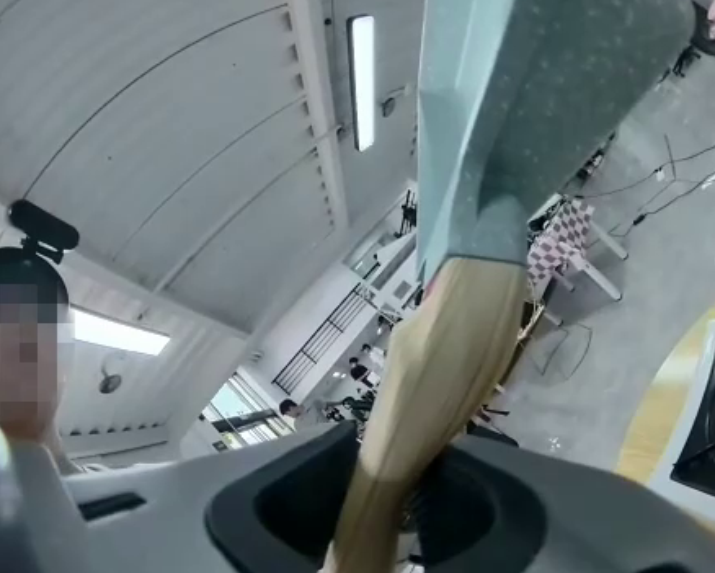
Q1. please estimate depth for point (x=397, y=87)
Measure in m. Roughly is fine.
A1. around 2.5 m

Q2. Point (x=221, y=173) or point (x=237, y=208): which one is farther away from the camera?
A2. point (x=237, y=208)

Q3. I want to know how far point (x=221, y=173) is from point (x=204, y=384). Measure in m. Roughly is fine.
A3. around 2.6 m

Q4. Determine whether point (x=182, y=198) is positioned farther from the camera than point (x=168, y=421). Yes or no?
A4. no

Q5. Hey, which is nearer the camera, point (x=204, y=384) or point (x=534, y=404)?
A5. point (x=534, y=404)

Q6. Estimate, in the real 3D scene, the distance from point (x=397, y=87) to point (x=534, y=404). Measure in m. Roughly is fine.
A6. around 3.6 m

